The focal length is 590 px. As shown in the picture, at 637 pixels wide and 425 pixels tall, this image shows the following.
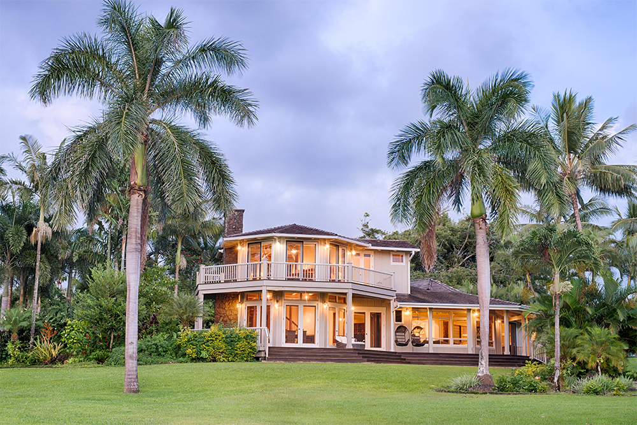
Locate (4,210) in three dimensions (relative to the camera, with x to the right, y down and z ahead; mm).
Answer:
(-15510, -94, 28875)

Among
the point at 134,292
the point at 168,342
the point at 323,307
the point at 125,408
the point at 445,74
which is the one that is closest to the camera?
the point at 125,408

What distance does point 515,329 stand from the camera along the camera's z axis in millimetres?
30547

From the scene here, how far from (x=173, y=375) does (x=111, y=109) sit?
7.65 meters

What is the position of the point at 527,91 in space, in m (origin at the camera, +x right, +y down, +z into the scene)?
(6.03, -3.49, 16.88)

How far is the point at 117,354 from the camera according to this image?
66.2 ft

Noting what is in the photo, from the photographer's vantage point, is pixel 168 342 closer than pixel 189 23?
No

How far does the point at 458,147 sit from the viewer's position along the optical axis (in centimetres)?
1659

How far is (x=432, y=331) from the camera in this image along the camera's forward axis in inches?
1120

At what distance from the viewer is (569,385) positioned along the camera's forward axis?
15414mm

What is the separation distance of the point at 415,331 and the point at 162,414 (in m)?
20.9

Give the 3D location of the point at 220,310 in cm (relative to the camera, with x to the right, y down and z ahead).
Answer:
(-474, 475, 2836)

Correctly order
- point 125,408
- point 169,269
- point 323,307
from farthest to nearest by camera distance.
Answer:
point 169,269 > point 323,307 > point 125,408

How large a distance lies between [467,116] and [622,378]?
8.16m

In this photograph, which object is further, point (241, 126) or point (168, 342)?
point (168, 342)

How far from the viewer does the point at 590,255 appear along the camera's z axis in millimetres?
15875

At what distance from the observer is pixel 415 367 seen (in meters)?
20.5

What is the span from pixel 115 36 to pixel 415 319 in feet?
68.5

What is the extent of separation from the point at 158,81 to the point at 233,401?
8142 mm

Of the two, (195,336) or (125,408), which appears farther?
(195,336)

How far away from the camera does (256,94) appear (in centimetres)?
1567

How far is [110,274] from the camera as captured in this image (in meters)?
21.1

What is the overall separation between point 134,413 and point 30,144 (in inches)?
739
